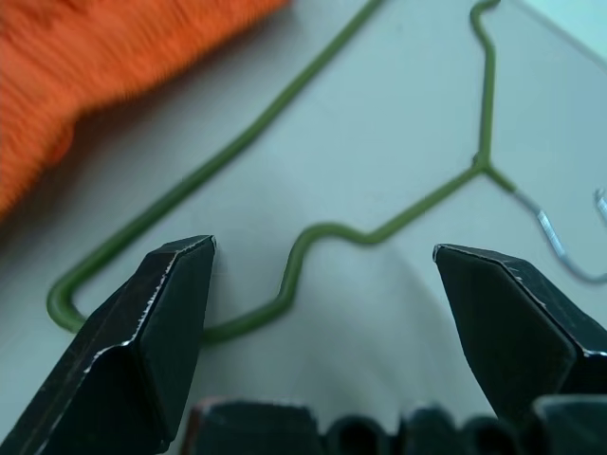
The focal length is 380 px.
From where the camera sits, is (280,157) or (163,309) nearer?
(163,309)

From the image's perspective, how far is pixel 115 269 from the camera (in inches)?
3.75

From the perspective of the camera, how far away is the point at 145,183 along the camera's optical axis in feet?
0.343

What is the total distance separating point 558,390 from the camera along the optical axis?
5.9 centimetres

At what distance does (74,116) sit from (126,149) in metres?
0.017

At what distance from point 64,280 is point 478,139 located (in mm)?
159

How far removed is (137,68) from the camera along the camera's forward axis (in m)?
0.101

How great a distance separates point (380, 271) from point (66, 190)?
3.68 inches

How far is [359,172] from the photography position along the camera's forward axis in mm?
133

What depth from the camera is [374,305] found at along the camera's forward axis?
11.7 centimetres

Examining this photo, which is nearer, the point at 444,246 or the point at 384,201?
the point at 444,246

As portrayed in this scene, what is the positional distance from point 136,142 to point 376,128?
0.085 metres

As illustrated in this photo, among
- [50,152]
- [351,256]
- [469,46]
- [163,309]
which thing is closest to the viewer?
[163,309]

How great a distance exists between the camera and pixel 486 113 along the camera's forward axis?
169 millimetres

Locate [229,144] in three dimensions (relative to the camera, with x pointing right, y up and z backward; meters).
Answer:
(-0.021, 0.025, -0.118)

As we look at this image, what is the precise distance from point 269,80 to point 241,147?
3.0 cm

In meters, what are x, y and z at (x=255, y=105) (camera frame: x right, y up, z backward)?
(-0.014, 0.040, -0.126)

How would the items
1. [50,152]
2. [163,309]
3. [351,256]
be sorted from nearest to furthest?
1. [163,309]
2. [50,152]
3. [351,256]

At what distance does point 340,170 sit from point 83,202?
7.9cm

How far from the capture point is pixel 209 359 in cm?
9.6

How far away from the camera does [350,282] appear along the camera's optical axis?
117 mm

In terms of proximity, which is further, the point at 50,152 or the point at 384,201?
the point at 384,201

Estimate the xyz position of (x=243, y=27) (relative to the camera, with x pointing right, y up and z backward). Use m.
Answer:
(-0.017, 0.063, -0.118)
